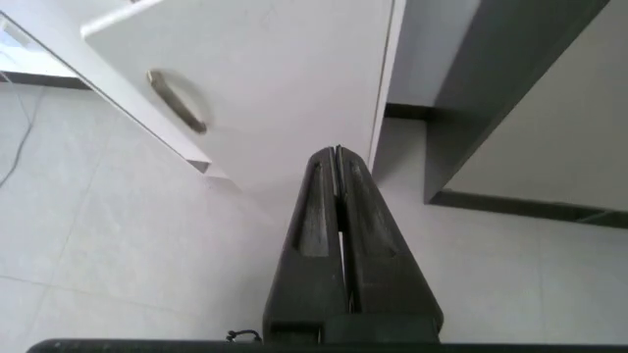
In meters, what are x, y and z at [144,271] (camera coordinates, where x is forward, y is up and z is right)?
(1.084, -0.334, -0.570)

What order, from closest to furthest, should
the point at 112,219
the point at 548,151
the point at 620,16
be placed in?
the point at 620,16, the point at 548,151, the point at 112,219

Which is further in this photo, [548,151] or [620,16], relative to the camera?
[548,151]

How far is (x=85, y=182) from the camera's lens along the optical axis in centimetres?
124.2

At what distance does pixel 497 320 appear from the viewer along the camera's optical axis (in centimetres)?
90.3

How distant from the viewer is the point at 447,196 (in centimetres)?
94.7

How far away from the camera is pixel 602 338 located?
0.86 meters

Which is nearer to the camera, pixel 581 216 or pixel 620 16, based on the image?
pixel 620 16

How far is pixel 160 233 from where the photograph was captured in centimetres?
112.2

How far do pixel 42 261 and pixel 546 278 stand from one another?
168.7cm

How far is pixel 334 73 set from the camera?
0.43 metres

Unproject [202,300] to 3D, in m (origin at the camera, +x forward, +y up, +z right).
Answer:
(1.032, -0.413, -0.353)

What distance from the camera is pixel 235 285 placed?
103.3cm

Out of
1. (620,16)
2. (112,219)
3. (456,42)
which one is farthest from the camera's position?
(112,219)

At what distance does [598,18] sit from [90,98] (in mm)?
1647

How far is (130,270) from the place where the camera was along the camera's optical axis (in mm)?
1092

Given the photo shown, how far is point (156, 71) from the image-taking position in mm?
380

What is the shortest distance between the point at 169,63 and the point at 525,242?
106.8 centimetres

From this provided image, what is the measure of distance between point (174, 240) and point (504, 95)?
41.60 inches

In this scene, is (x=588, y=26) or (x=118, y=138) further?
(x=118, y=138)

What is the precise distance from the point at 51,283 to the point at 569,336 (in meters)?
1.66

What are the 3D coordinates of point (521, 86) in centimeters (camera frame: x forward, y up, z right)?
(43.5, 12.0, 29.1)

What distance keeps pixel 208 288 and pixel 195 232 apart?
19.6cm
